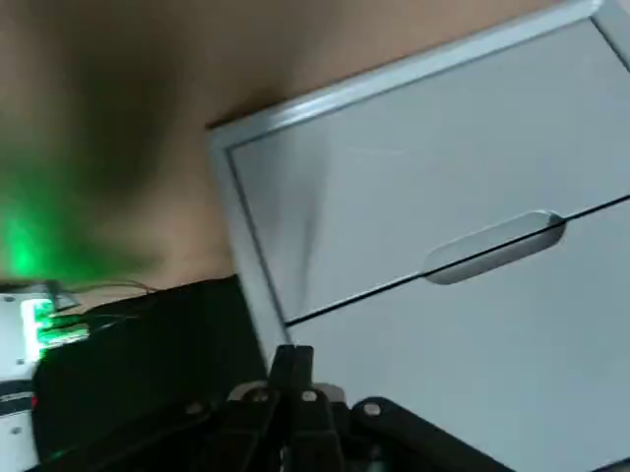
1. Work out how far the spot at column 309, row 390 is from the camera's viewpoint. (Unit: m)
0.112 m.
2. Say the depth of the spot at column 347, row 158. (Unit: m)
0.290 m.
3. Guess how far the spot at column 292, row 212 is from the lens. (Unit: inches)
11.2 in.
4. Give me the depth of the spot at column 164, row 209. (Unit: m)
0.408 m.
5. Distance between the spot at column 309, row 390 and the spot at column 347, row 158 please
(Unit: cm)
20.9 cm.
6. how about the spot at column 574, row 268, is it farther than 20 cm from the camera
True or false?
True.
